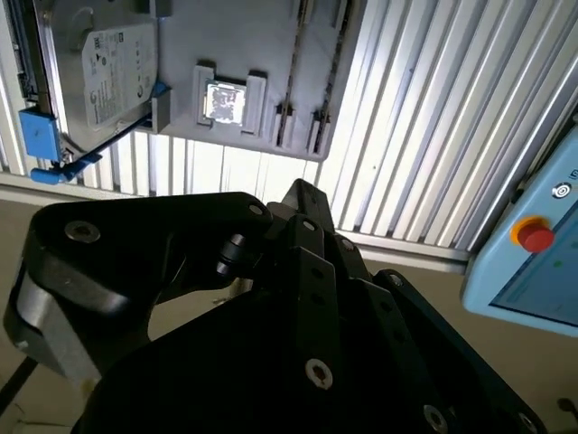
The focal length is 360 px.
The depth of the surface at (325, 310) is 80 mm.
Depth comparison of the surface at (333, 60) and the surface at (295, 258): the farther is the surface at (333, 60).
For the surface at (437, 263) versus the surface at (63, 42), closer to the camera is the surface at (63, 42).
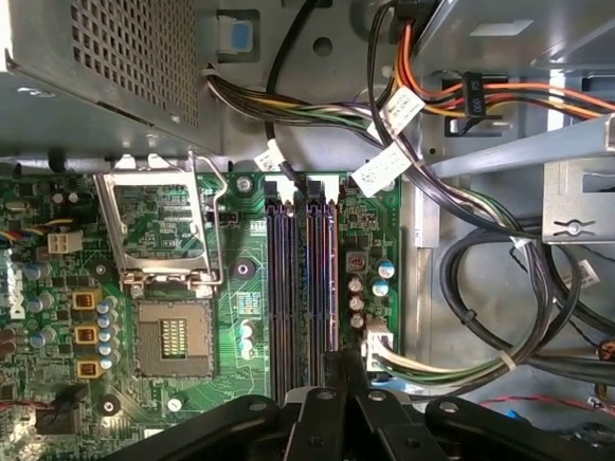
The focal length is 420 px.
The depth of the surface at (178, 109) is 155 mm.
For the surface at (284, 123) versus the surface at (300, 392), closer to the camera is the surface at (300, 392).
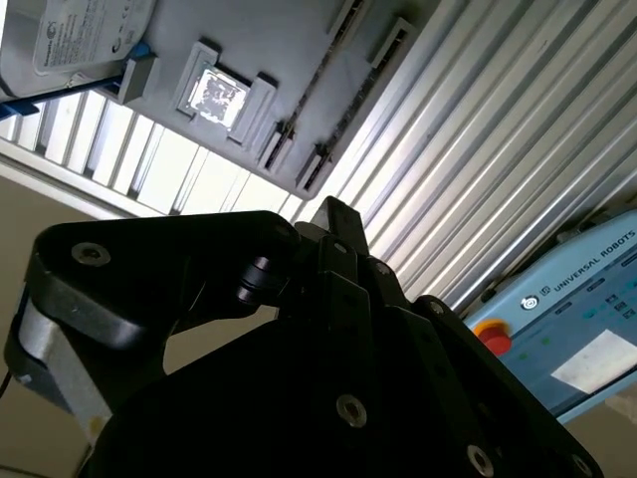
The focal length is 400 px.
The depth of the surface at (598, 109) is 320 mm.
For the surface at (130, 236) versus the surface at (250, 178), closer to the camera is the surface at (130, 236).
